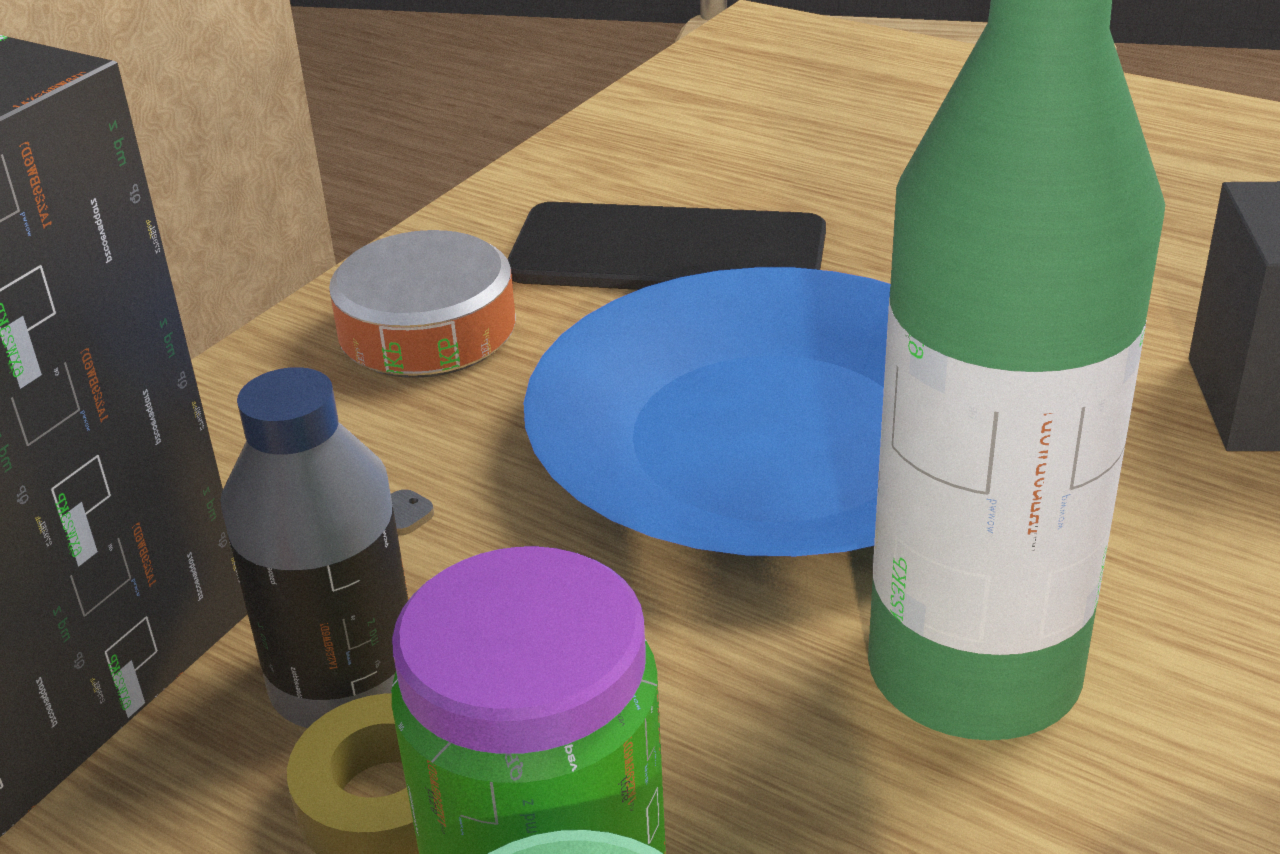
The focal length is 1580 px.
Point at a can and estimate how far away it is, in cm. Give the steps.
Position in the image: (423, 303)
Opposite edges: (334, 318), (512, 288)
Apparent size = √((512 - 334)² + (318 - 288)²) = 181 px
Real size ≈ 8.3 cm
Depth = focal length · real size / apparent size = 1580 · 8.3 / 181 = 72.5 cm
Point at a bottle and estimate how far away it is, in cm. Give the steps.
Position in the image: (313, 547)
Opposite edges: (273, 370), (355, 698)
Apparent size = √((355 - 273)² + (698 - 370)²) = 338 px
Real size ≈ 11.8 cm
Depth = focal length · real size / apparent size = 1580 · 11.8 / 338 = 55.2 cm
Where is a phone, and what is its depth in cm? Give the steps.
Position in the image: (657, 243)
Opposite edges: (515, 242), (822, 255)
Apparent size = √((822 - 515)² + (255 - 242)²) = 307 px
Real size ≈ 15.8 cm
Depth = focal length · real size / apparent size = 1580 · 15.8 / 307 = 81.3 cm
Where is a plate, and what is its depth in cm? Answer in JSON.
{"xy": [723, 410], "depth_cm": 69.0}
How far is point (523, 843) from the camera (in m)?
0.364
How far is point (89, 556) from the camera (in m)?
0.518
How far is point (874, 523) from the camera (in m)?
0.609
